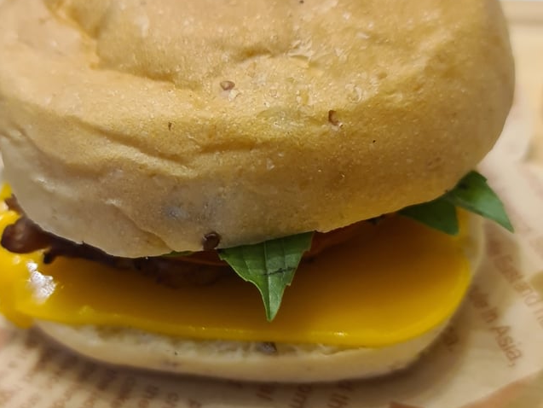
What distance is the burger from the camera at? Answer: 20.3 centimetres
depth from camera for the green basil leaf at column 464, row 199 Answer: 22.5 centimetres
